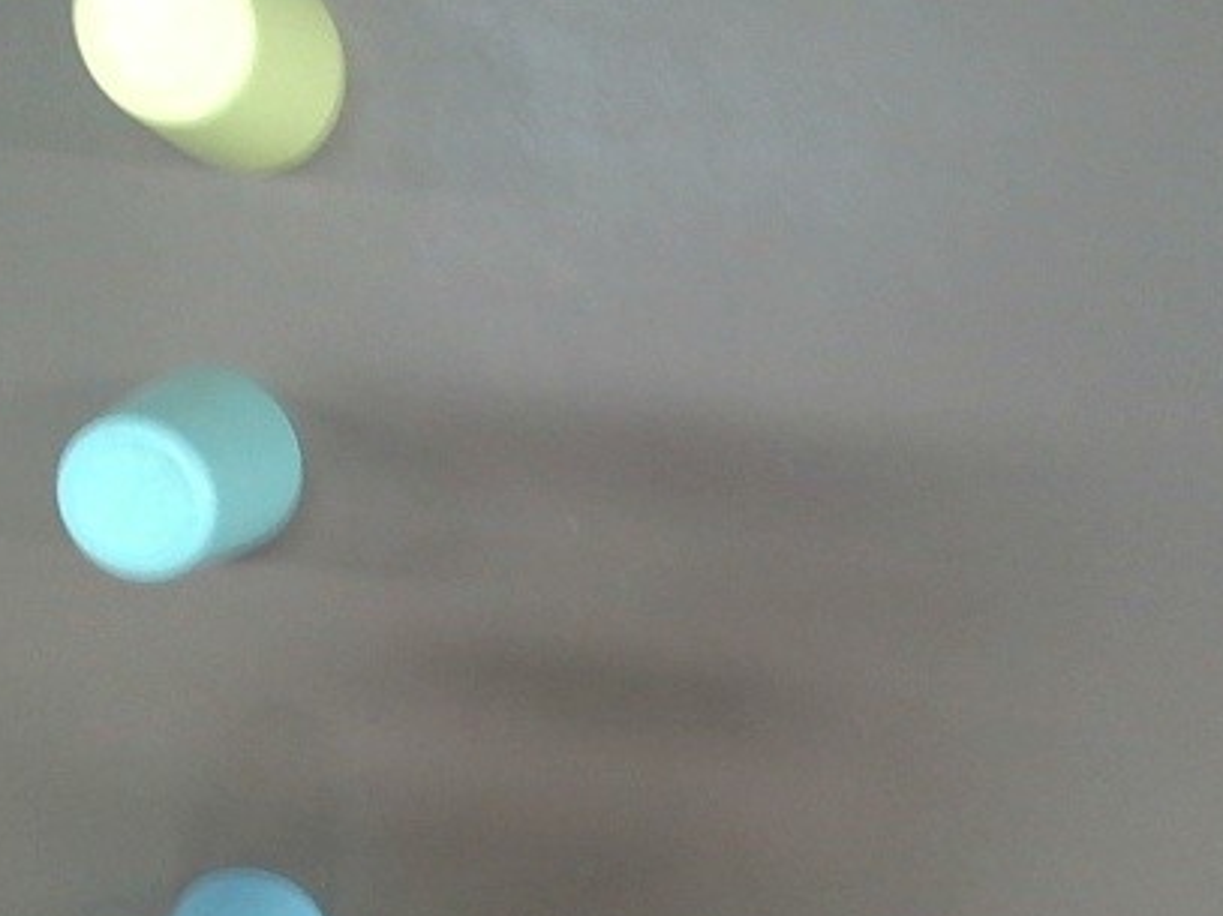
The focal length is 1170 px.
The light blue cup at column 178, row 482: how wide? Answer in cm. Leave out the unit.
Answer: 6.5
